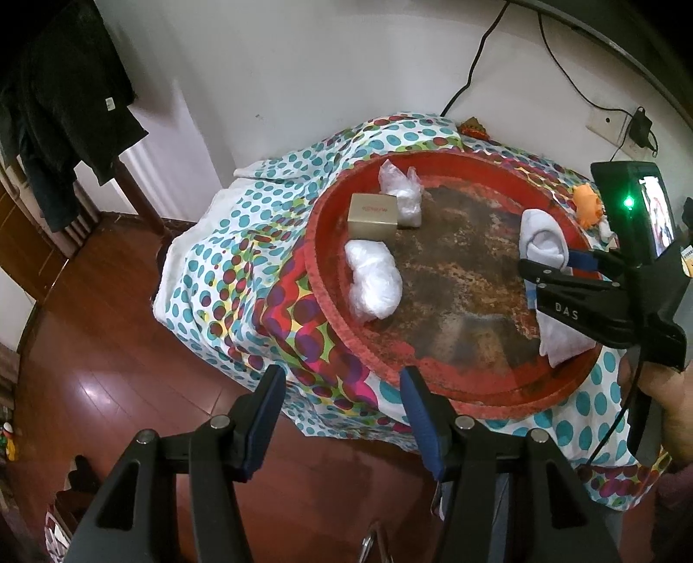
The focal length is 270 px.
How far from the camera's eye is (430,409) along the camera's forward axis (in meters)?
0.081

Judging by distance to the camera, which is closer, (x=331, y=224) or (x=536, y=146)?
(x=331, y=224)

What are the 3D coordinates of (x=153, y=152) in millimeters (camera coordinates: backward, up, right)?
(-783, 548, -783)

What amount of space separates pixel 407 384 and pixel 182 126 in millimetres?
962

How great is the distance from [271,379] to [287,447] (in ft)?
2.520

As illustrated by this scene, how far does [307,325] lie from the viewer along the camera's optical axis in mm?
228

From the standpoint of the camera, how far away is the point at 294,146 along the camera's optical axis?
62.8cm

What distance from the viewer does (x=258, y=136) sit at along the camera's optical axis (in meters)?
0.632

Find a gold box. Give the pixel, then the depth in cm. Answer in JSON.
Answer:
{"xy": [373, 216], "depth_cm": 23.6}

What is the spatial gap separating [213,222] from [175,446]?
1.887 ft

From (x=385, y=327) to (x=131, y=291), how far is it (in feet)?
4.706

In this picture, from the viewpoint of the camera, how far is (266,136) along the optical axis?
2.048ft

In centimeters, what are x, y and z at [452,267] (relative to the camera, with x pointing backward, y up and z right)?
(-25.4, 1.5, 10.7)

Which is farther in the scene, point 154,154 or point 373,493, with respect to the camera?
point 154,154

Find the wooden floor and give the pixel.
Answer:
(108,346)

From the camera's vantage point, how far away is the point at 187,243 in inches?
19.21

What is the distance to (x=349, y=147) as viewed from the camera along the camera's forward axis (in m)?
0.412

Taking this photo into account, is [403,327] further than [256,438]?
Yes

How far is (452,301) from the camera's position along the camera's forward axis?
233 mm
